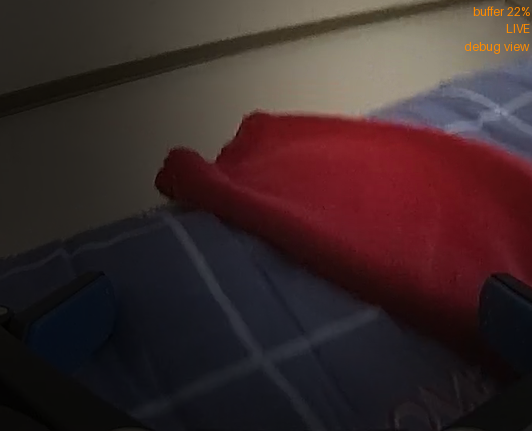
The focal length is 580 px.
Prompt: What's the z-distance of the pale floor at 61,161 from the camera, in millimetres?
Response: 940 mm.

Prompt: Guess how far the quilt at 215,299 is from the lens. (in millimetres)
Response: 193 mm.

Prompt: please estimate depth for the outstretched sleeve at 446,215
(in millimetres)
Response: 235 mm.

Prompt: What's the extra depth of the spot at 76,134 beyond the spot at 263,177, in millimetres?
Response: 752 mm.

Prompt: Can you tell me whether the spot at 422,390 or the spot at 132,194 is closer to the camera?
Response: The spot at 422,390.

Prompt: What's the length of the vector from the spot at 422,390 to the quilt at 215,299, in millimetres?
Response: 79 mm.

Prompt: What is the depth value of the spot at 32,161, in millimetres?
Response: 927 mm.

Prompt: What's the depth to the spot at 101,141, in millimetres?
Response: 983 mm.

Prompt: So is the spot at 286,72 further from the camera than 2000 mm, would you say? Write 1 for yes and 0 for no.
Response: 0

